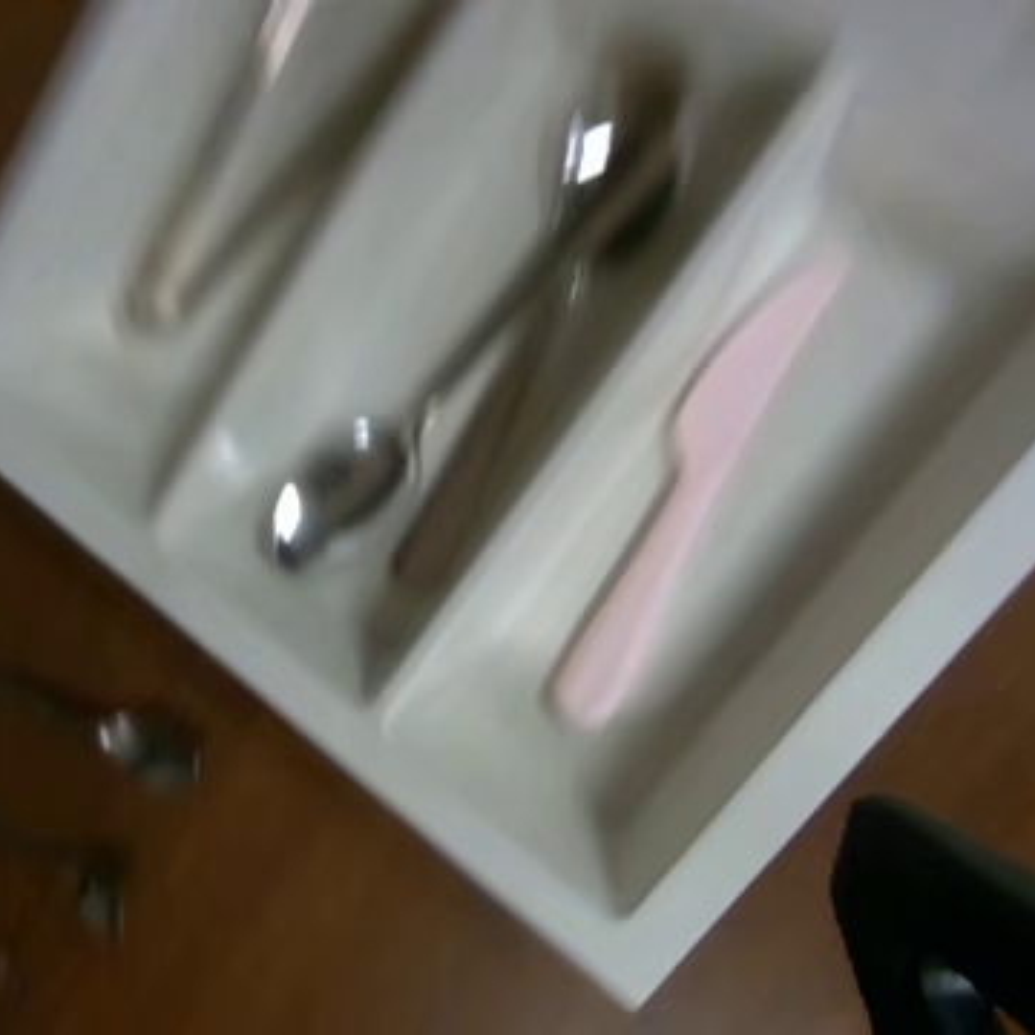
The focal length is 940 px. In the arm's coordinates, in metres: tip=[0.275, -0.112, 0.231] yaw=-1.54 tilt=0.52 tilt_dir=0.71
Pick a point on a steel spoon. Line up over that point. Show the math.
Steel spoon: pixel (619, 159)
Where the gripper would land: (631, 581)
Error right in the picture: about -0.007 m
Error up in the picture: about 0.141 m
Picture right, in the arm's axes = (cos(yaw), sin(yaw)) = (cos(-1.54), sin(-1.54)) = (0.031, -1.000)
Picture up, in the arm's axes = (-sin(yaw), cos(yaw)) = (1.000, 0.031)
Move = error right * picture right + error up * picture up = -0.007 * (0.031, -1.000) + 0.141 * (1.000, 0.031) = (0.141, 0.011) m
New position = tip + move = (0.275, -0.112) + (0.141, 0.011) = (0.416, -0.101) m
Distance to move = sqrt(0.141^2 + 0.011^2) = 0.141 m
Already lined up (within 0.02 m)? 0.141 >= 0.02, so no
